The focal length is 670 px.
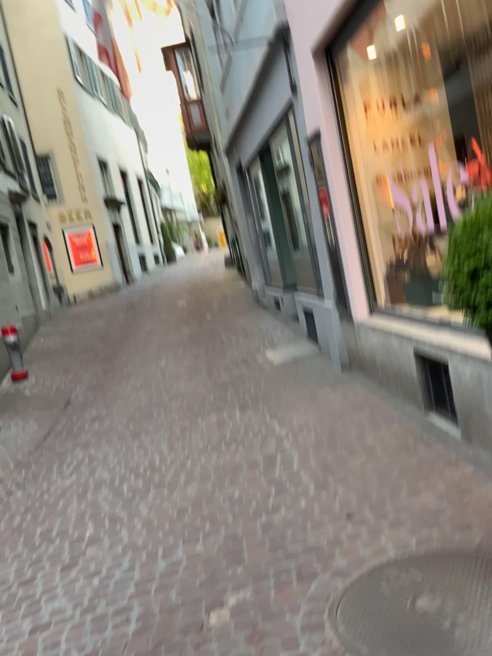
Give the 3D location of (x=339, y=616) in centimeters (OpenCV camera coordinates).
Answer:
(34, 104, 243)

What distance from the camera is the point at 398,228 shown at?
4.53 metres

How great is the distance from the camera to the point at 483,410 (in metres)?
3.29

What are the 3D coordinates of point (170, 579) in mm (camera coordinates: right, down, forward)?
(-341, 1134, 3062)

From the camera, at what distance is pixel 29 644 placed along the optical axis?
2.86 meters

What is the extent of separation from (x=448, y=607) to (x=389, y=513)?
2.59 feet

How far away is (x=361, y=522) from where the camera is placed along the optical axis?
10.2 feet

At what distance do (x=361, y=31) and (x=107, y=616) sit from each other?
12.6 ft

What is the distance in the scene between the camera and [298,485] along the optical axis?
373 cm

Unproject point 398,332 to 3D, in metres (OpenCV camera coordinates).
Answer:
(1.02, 0.03, 4.47)

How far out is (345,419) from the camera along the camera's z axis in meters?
4.62

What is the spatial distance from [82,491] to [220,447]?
1002mm

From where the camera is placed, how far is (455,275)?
1922 mm

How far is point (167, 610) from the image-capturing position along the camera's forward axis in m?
2.79

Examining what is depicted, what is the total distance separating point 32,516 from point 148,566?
5.22 ft

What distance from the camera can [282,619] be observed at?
250cm
